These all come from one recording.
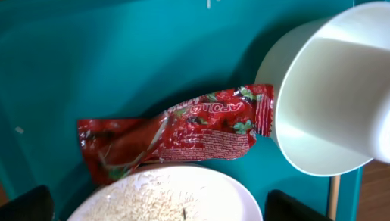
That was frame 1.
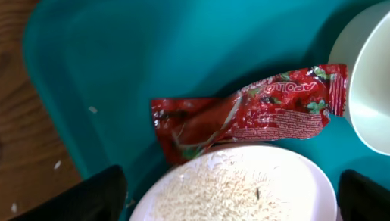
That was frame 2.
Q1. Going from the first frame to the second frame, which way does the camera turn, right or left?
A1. left

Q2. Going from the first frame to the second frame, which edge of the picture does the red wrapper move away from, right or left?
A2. left

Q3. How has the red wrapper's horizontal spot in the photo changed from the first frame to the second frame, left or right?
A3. right

